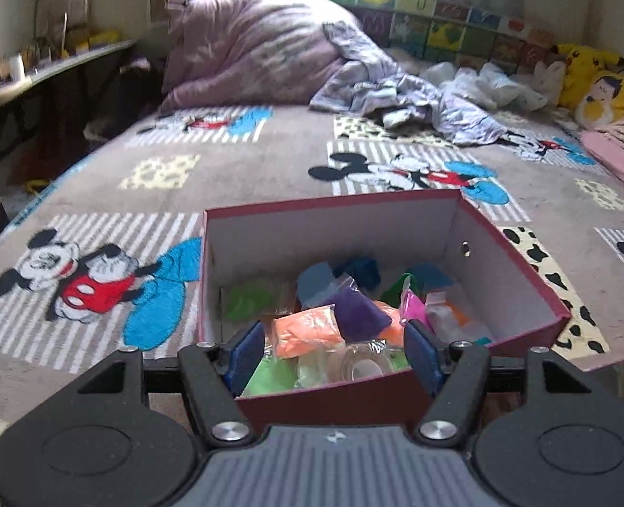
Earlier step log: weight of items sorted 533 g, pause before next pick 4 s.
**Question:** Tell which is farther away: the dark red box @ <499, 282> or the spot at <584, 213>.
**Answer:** spot at <584, 213>

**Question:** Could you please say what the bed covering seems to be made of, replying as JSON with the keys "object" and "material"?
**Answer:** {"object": "bed covering", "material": "fabric"}

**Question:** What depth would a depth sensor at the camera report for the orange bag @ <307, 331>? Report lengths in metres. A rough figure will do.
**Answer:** 0.28

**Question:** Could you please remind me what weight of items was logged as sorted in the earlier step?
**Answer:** 533 g

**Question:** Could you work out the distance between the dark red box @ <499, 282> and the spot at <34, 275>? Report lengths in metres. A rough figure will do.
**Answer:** 0.57

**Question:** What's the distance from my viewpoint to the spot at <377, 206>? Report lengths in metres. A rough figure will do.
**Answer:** 0.36

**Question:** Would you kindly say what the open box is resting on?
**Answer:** The open box is on a bed covered with a cartoon-patterned sheet.

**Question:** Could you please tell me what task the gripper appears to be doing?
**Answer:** The gripper seems to be reaching toward an open box of small, colourful items, perhaps to pick or sort them.

